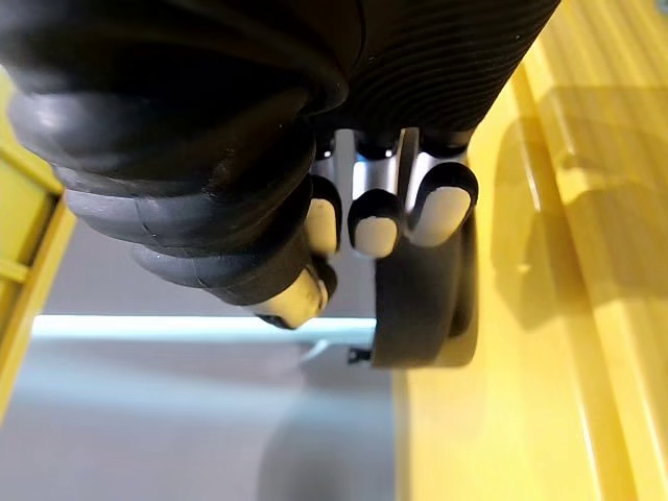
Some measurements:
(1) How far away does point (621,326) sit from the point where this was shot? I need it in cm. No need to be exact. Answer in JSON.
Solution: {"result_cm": 11}
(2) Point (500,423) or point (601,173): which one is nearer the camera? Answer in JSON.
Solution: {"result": "point (601,173)"}
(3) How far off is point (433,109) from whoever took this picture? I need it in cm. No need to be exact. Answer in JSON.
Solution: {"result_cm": 9}
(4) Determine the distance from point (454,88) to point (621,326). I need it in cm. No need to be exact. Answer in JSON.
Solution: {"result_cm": 11}
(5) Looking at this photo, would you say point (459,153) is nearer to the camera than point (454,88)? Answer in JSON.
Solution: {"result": false}
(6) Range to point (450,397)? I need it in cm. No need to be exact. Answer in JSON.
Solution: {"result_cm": 23}
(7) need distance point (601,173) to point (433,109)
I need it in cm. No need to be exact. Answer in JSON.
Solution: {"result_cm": 10}
